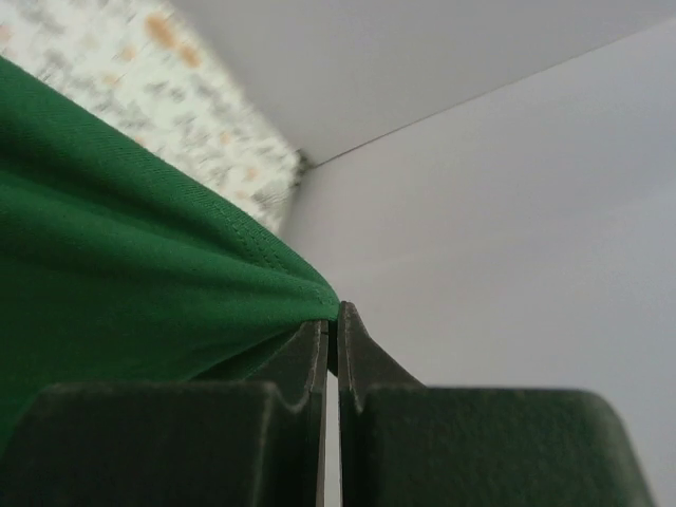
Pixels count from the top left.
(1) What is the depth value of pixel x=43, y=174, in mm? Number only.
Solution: 135
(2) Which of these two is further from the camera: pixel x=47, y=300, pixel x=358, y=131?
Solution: pixel x=358, y=131
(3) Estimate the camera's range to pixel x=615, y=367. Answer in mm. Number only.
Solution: 307
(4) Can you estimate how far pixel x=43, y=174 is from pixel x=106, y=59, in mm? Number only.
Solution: 362
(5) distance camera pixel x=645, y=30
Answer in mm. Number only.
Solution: 461
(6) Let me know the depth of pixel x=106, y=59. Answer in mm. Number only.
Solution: 418
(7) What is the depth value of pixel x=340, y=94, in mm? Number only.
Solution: 597
